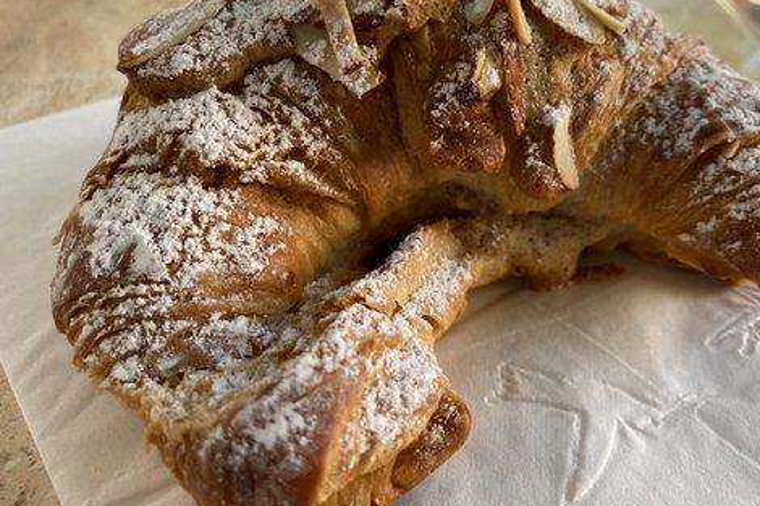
the baked pastry near column 395, row 196 ↔ the almond flake near column 172, row 26 distance: 5.2 centimeters
the baked pastry distance from lens: 25.9 centimeters
